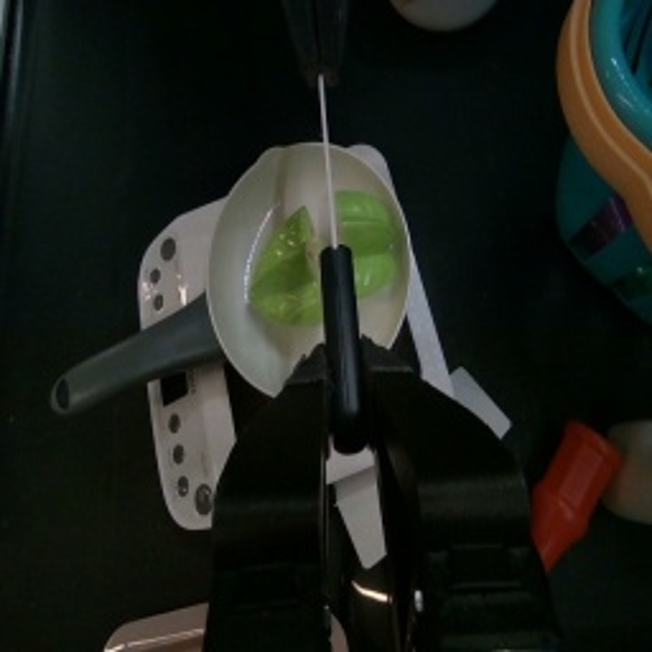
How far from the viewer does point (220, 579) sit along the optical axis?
0.235 ft

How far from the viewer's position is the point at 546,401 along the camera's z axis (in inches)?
9.85

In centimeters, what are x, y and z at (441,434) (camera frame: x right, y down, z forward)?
(2.5, 1.8, 8.7)

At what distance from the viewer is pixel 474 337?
264mm

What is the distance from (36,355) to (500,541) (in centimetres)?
31.2

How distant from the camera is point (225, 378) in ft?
0.782

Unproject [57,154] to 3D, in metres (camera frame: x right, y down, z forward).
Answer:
(-0.216, -0.102, 0.315)

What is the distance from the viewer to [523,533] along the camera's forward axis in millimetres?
71

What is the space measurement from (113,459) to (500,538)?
254 mm

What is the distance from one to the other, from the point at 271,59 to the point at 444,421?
0.996 feet

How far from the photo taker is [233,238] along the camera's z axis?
0.758 ft

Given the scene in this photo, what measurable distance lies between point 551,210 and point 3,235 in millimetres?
403

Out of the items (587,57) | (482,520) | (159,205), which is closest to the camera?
(482,520)

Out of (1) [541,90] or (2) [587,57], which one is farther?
(1) [541,90]

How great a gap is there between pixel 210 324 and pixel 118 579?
132mm

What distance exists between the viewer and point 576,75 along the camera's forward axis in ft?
0.535

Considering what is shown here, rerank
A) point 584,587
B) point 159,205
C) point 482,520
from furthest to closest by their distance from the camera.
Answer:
point 159,205
point 584,587
point 482,520

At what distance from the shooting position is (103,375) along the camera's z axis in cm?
20.3

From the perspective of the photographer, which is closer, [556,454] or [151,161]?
[556,454]

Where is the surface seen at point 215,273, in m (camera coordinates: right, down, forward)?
(-0.063, -0.021, 0.224)

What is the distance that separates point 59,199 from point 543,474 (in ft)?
1.204

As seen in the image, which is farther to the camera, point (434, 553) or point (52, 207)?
point (52, 207)

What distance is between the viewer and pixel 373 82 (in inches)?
12.40
